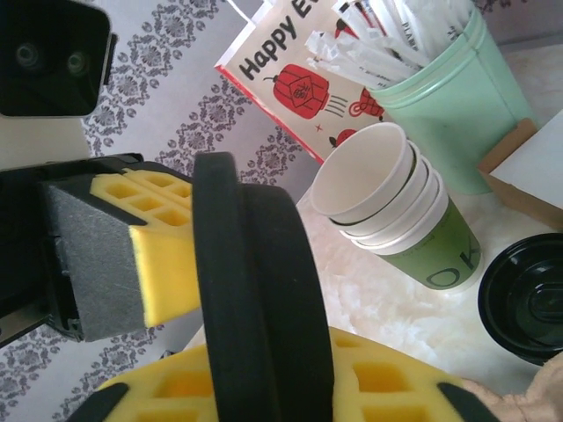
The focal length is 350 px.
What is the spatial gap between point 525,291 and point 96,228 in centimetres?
28.5

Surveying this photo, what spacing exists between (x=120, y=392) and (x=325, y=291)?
15.84 inches

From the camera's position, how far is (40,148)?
135mm

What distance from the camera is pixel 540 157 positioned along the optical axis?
0.939 feet

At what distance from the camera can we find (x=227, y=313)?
0.056 meters

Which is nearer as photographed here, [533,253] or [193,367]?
[193,367]

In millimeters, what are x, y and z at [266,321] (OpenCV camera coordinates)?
(-3, 19, 63)

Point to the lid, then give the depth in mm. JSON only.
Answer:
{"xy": [256, 247], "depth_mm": 67}

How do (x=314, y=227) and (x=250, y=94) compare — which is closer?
(x=250, y=94)

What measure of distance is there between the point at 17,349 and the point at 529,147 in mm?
785

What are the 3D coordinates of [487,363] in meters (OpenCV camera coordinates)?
(0.159, 0.115, 0.265)

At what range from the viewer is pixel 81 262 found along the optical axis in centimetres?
11.7

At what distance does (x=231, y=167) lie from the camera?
7.3cm

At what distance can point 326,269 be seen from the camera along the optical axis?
0.471 meters

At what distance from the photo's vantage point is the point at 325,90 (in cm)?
36.2

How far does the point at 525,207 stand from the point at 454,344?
0.431ft

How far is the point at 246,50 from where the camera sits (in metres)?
0.328

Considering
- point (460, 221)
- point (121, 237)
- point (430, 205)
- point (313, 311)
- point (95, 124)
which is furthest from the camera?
point (95, 124)
